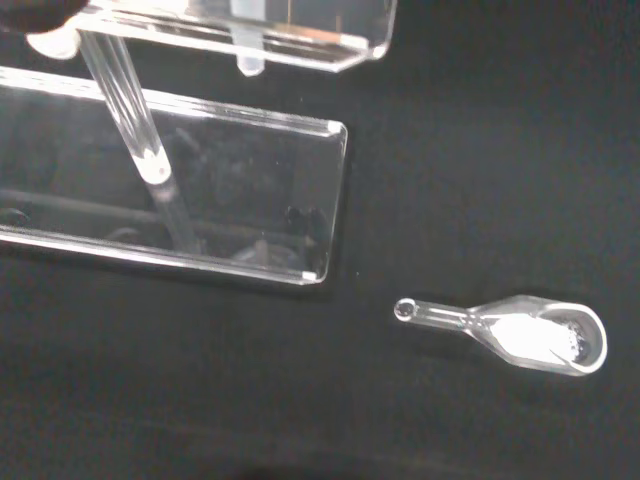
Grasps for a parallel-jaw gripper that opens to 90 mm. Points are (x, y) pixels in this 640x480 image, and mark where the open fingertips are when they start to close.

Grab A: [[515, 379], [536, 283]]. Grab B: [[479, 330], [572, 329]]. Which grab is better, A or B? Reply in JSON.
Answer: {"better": "A", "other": "too_narrow"}

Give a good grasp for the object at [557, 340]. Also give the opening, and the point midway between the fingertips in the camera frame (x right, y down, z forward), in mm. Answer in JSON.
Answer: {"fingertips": [[525, 284], [526, 378]], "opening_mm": 50, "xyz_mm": [106, 46, 320]}

